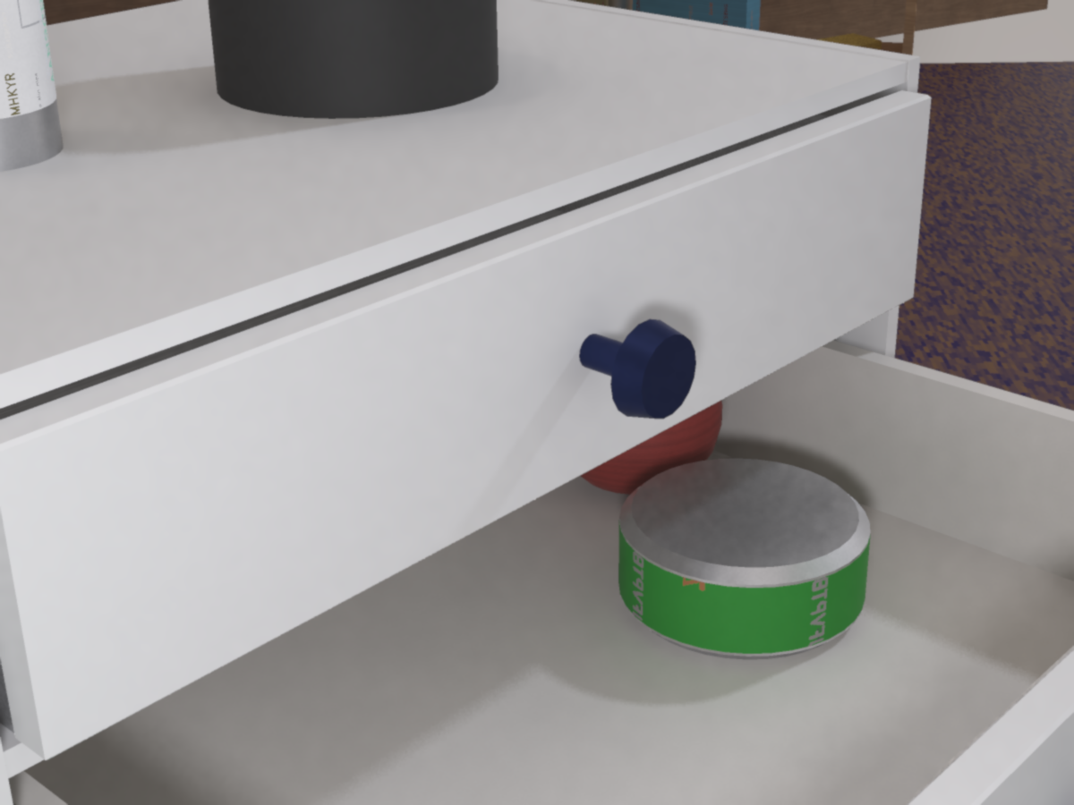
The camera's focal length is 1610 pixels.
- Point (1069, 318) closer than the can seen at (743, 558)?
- no
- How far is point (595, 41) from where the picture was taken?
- 0.599 m
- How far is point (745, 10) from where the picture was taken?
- 2.046 m
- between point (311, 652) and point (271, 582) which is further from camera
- point (311, 652)
